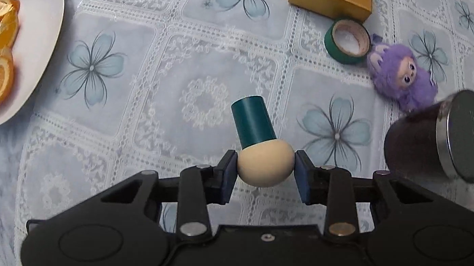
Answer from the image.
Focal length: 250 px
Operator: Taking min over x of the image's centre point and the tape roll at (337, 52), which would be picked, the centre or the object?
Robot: the centre
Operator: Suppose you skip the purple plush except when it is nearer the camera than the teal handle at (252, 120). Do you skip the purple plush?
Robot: yes
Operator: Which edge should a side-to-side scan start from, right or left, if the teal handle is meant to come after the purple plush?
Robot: right
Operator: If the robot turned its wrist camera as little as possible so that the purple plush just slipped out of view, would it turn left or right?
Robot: left
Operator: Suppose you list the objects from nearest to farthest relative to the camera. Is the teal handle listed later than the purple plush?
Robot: no
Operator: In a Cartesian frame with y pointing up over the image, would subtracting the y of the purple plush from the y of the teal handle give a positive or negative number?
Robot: negative
